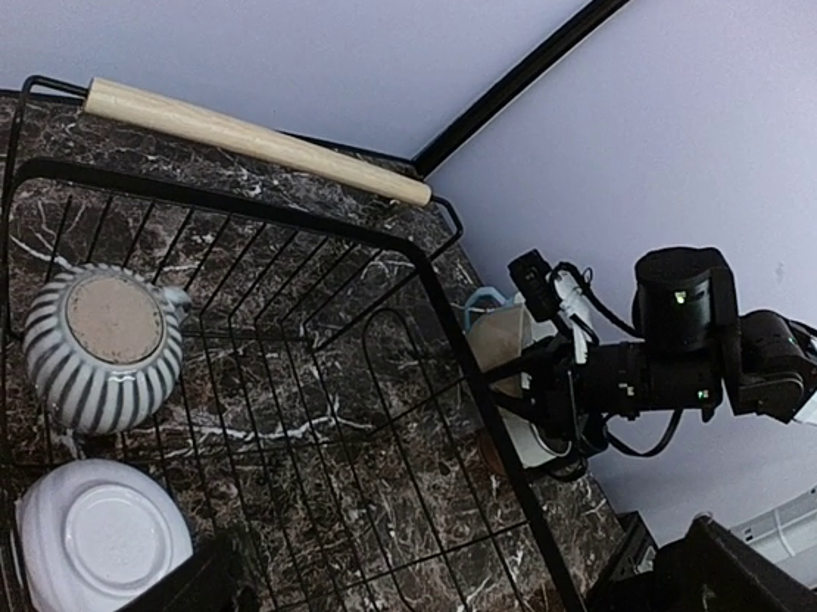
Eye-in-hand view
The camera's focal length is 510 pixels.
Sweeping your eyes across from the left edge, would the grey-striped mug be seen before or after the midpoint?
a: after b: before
b
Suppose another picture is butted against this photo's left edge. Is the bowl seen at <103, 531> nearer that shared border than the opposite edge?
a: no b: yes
b
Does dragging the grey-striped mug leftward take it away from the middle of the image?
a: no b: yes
b
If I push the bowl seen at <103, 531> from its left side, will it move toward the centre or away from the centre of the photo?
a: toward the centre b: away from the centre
a
